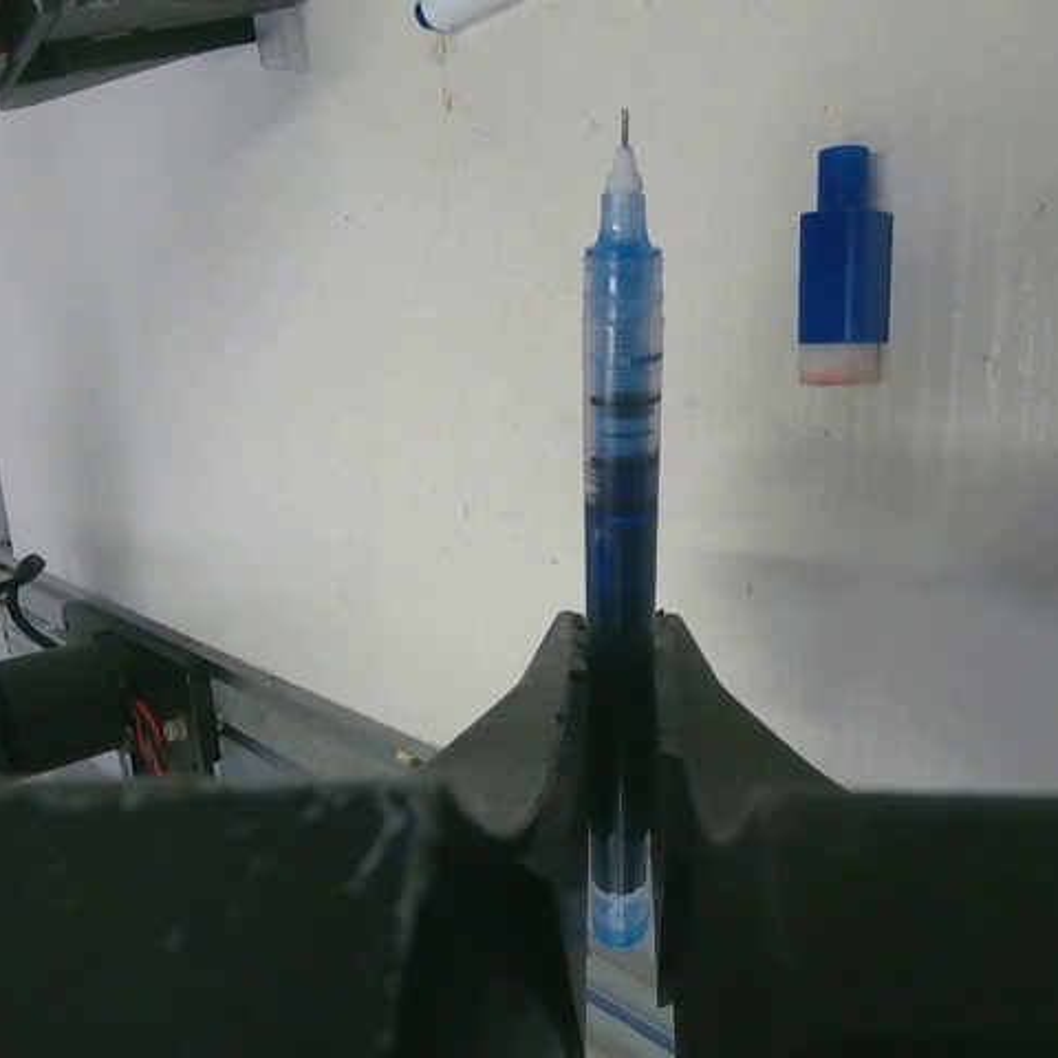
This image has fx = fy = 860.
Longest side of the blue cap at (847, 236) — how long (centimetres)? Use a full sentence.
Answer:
Based on the photo, the length of the blue cap at (847, 236) is estimated at 3.3cm.
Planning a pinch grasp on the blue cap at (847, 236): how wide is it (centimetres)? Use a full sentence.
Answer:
To grasp the blue cap at (847, 236), the gripper must open about 1.6cm.
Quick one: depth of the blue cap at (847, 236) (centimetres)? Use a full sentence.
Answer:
Looking through the camera, the blue cap at (847, 236) is about 14.5cm away.
